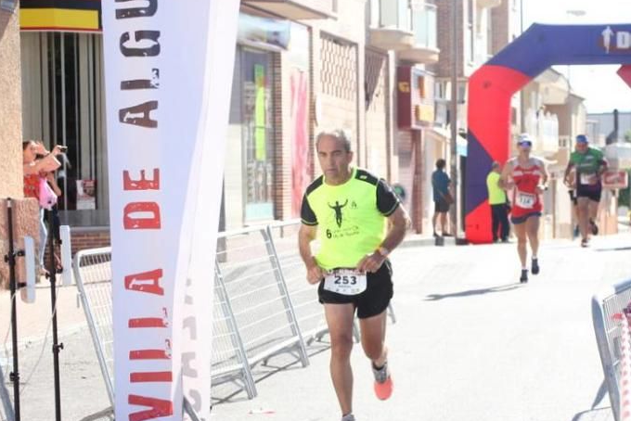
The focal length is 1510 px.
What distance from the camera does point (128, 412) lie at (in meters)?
8.06

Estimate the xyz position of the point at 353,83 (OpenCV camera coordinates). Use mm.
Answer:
(951, -3205, 38204)

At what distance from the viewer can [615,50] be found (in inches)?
1107

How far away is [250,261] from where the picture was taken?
12.0 meters

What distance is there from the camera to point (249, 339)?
11.7 m

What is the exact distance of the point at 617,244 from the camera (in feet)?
80.4

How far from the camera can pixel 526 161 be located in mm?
18113

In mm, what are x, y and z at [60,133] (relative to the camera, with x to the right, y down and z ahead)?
(-4171, -1269, 24909)

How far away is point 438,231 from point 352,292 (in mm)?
28441

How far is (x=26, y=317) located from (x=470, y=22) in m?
39.1

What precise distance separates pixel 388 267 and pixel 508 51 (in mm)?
20960

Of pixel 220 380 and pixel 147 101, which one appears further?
pixel 220 380

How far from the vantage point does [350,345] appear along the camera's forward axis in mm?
8961

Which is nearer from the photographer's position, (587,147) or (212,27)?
(212,27)

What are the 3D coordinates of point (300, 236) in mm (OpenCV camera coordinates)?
(-93, 156, 9243)

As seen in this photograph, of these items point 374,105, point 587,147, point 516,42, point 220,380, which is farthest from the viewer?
point 374,105

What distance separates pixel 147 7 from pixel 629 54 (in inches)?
847

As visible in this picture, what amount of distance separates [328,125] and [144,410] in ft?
90.5

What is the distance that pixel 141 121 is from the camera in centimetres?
791

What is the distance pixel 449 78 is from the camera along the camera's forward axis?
50376 millimetres

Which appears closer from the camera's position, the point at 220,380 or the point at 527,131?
the point at 220,380

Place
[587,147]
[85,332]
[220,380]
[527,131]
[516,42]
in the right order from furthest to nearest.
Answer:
[527,131], [516,42], [587,147], [85,332], [220,380]

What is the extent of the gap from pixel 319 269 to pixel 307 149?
80.7 ft
